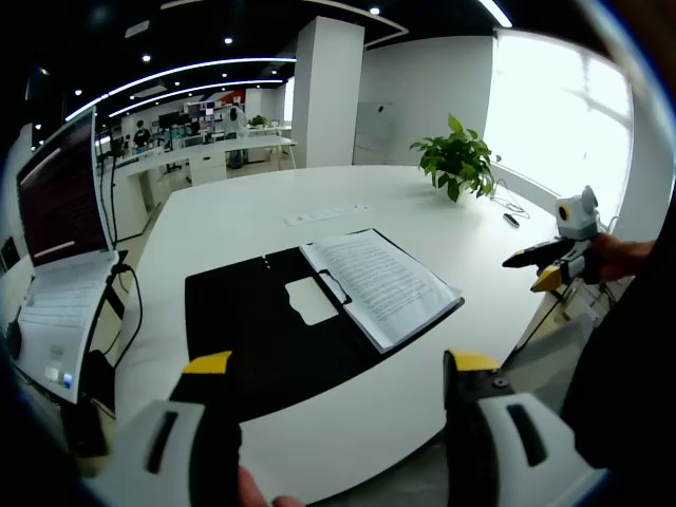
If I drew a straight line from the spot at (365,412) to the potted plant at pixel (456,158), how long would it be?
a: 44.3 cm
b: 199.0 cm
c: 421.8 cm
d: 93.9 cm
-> d
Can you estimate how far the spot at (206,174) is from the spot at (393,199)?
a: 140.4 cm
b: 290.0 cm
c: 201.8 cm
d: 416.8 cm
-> c
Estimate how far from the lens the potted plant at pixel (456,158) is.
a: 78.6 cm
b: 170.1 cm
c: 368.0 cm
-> a
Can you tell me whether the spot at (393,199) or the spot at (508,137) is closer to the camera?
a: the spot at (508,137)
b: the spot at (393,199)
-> b
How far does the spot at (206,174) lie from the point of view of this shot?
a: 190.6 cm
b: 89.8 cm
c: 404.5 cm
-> a
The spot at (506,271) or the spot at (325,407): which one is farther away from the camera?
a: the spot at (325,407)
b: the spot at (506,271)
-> b
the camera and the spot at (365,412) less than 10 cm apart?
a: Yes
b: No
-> b
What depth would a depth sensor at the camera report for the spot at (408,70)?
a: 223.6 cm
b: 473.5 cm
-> a
